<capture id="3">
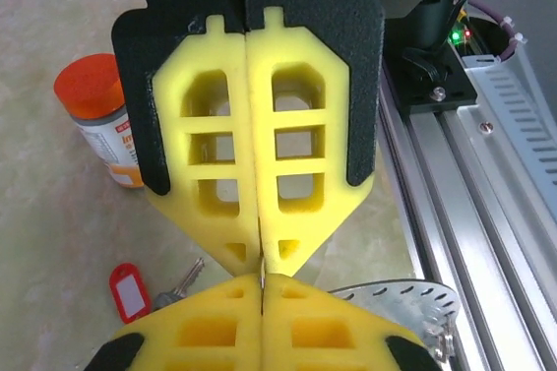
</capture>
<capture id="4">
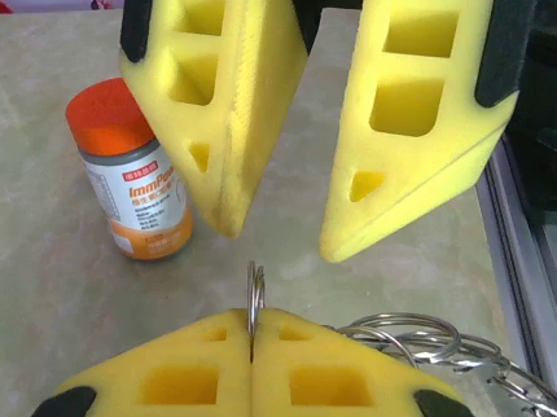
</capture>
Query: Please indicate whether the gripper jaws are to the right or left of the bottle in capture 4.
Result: right
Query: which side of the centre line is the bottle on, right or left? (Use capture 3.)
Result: left
